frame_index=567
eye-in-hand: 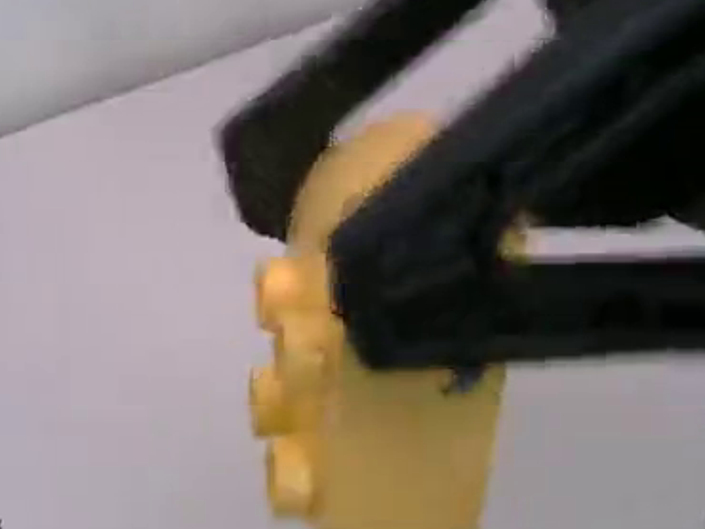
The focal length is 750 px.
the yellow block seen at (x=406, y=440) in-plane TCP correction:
right 0.007 m / up 0.011 m
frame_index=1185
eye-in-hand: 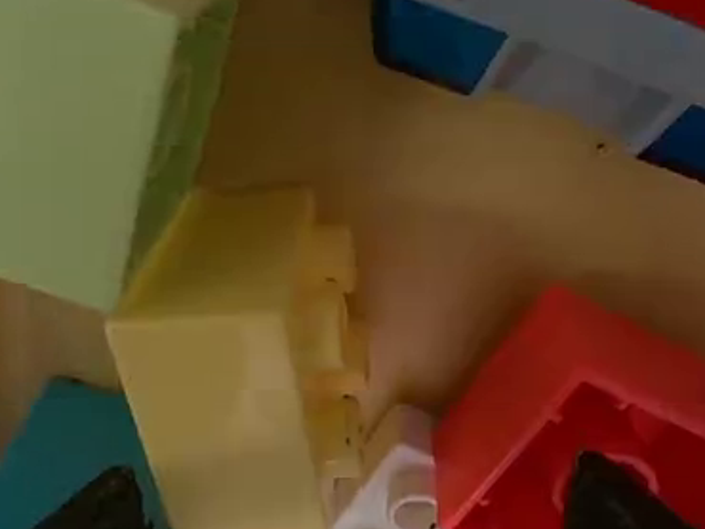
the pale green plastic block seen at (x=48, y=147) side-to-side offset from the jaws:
left 0.029 m
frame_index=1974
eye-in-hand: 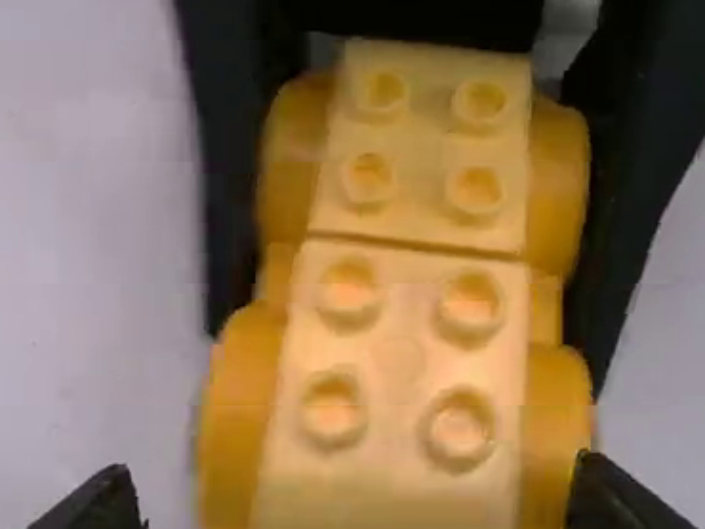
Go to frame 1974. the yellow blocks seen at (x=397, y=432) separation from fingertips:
0.013 m
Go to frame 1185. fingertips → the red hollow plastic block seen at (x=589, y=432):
0.031 m
